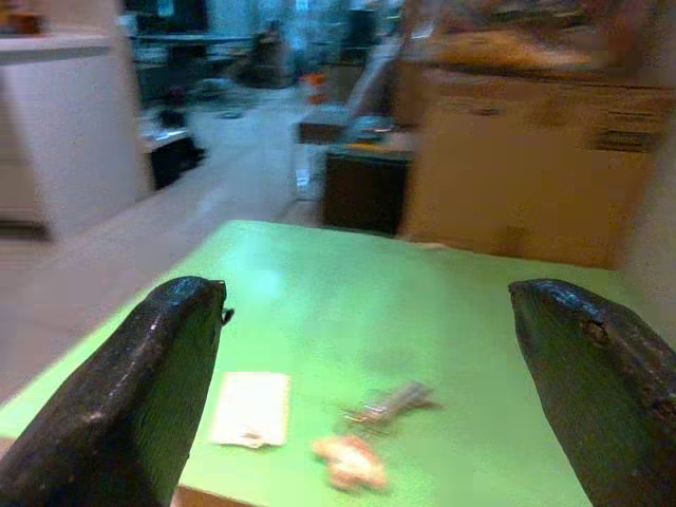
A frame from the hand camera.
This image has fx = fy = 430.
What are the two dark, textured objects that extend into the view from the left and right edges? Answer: They appear to be the fingers of the gripper.
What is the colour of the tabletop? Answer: The tabletop is green.
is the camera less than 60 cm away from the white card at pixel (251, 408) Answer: Yes
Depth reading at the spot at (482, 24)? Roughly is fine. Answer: Roughly 64 cm
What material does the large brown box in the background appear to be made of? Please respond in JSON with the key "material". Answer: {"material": "cardboard"}
